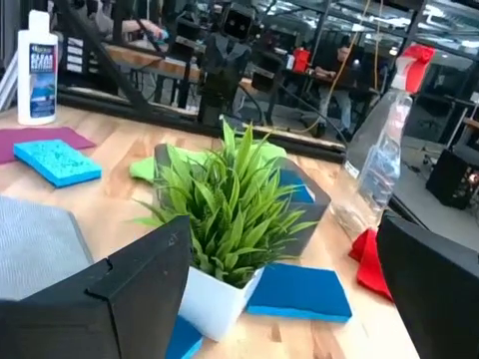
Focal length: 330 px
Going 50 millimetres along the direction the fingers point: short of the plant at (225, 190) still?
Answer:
Yep.
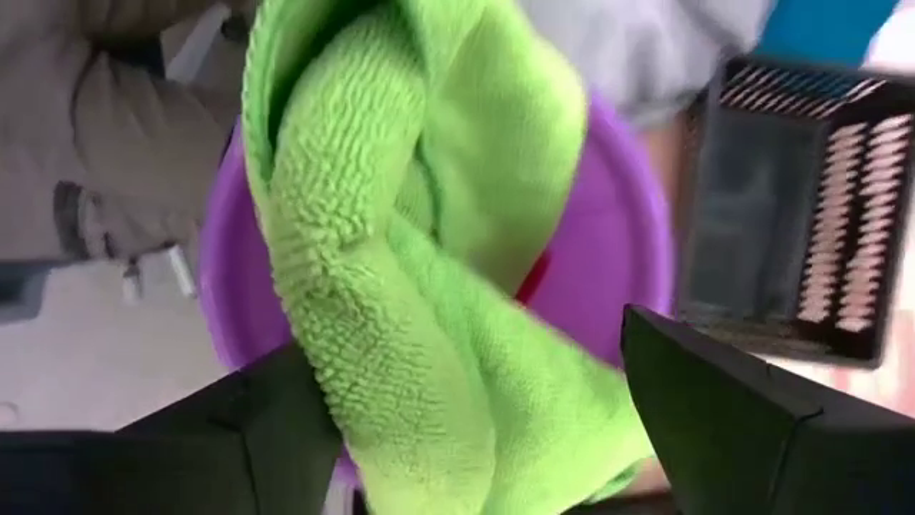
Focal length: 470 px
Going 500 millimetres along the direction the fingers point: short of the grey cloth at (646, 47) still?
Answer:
Nope.
